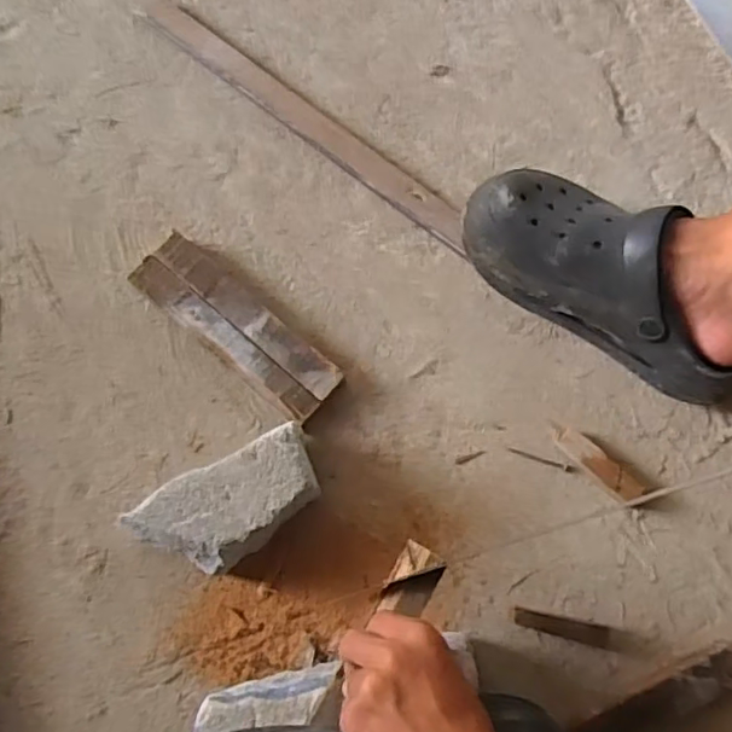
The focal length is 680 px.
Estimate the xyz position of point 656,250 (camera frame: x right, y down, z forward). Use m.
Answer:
(0.223, -0.089, 0.524)

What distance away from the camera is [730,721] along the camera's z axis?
21.56 inches

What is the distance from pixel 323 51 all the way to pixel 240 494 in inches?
17.53

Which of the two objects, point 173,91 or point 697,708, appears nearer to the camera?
point 697,708

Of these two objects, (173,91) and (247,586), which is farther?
(173,91)

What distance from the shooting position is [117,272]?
62.6cm

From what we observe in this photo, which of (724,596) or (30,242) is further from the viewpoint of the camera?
(30,242)

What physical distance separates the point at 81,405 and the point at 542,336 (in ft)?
1.362

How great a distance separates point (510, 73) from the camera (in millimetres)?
676

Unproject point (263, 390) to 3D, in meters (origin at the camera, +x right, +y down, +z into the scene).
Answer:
(-0.088, 0.021, 0.587)

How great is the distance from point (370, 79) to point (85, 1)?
301 mm

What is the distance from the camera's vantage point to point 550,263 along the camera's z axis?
1.790 feet

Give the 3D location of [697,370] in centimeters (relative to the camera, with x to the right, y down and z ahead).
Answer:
(26.4, 0.3, 54.2)

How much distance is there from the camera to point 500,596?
56.6 cm

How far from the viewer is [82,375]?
606 mm

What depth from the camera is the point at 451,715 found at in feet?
1.234

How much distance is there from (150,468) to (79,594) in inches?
4.59

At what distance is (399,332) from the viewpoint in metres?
0.618

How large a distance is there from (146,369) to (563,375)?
1.218 ft

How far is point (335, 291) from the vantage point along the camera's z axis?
0.628m

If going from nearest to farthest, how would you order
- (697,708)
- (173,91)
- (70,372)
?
1. (697,708)
2. (70,372)
3. (173,91)

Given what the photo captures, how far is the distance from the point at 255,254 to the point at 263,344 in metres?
0.096

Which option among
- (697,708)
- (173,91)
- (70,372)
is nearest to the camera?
(697,708)
